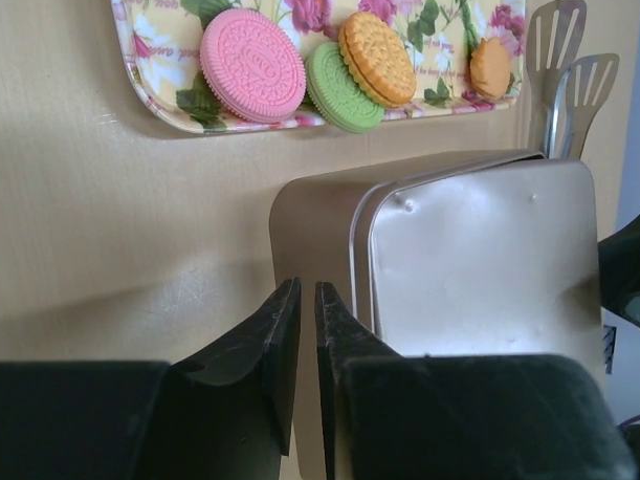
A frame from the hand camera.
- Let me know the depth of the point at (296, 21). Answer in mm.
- 184 millimeters.
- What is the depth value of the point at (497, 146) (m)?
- 0.335 meters.
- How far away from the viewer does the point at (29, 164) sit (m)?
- 0.129 meters.
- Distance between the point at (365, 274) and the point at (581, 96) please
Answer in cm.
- 38.9 centimeters.
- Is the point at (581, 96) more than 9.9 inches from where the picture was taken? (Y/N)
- Y.
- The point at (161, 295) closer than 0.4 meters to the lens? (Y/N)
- Y.
